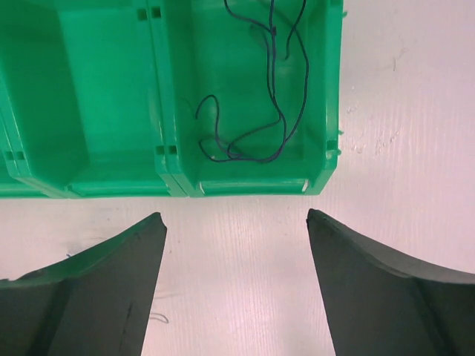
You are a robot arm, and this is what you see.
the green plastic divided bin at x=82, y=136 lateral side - left
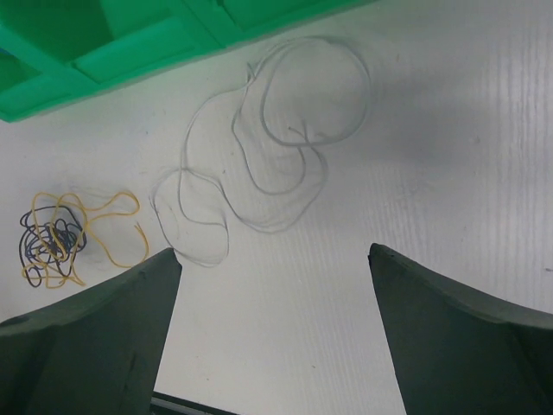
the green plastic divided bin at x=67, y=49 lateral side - left
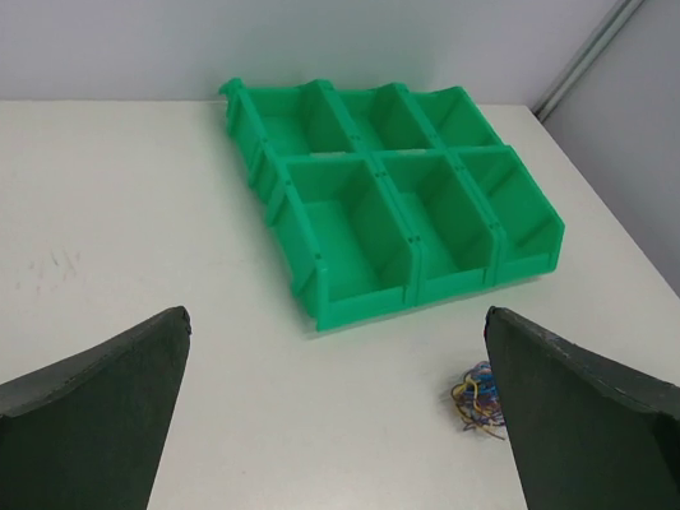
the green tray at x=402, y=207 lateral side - right
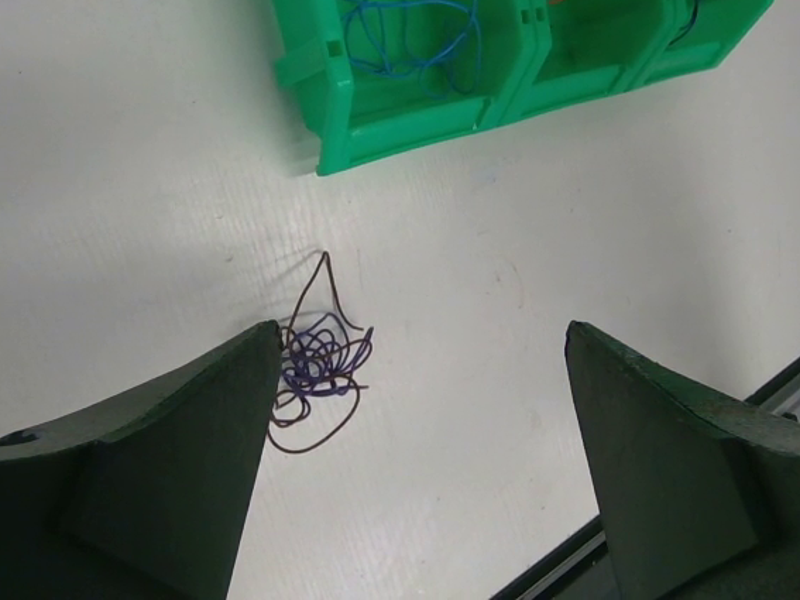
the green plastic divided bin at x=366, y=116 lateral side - left
